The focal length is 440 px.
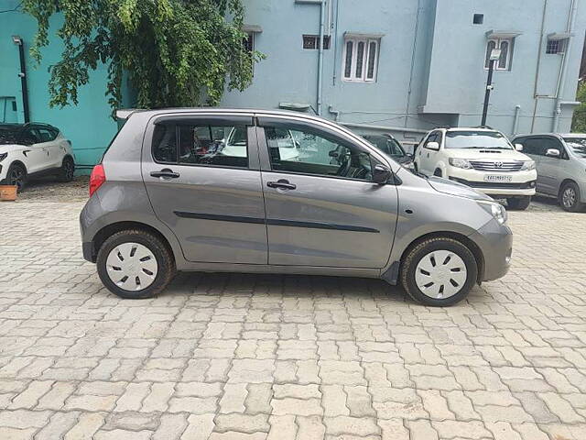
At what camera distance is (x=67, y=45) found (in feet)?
33.7

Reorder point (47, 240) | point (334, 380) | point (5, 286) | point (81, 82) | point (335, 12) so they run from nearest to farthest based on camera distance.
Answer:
point (334, 380) → point (5, 286) → point (47, 240) → point (81, 82) → point (335, 12)

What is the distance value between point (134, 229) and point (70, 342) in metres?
1.12

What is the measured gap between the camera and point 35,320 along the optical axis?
3.63 meters

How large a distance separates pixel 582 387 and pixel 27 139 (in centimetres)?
1145

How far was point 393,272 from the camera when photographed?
3.96 metres

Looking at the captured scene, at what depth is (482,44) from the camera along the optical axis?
1384 centimetres

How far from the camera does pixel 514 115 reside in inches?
568

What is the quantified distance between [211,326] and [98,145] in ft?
35.8

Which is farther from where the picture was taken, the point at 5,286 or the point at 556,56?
the point at 556,56

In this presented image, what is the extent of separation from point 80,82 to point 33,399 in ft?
31.5

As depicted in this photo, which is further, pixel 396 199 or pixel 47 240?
pixel 47 240

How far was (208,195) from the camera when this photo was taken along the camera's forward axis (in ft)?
12.6

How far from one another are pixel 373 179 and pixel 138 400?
8.12 ft

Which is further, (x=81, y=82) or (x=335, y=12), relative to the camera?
(x=335, y=12)

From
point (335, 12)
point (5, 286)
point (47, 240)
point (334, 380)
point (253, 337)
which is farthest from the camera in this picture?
point (335, 12)

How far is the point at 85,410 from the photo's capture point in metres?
2.52

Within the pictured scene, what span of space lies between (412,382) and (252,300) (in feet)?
5.70

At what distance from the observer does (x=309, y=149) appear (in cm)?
393

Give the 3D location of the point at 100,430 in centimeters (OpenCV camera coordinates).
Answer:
(-104, 114, 236)

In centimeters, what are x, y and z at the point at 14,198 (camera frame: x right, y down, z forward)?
(-585, -45, 915)

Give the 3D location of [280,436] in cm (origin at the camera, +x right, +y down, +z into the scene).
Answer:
(-7, 116, 233)

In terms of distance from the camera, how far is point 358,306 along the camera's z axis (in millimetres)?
3994
